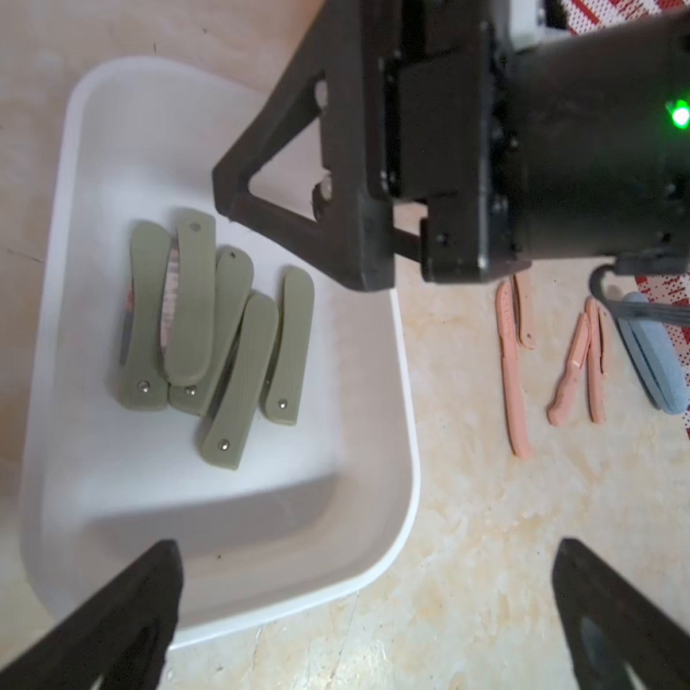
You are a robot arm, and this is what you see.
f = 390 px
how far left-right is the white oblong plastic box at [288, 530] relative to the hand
4.3 cm left
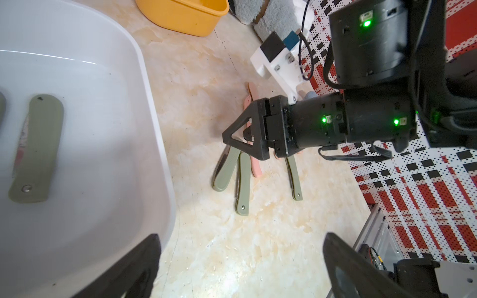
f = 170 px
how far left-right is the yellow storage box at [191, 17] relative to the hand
8.5 cm left
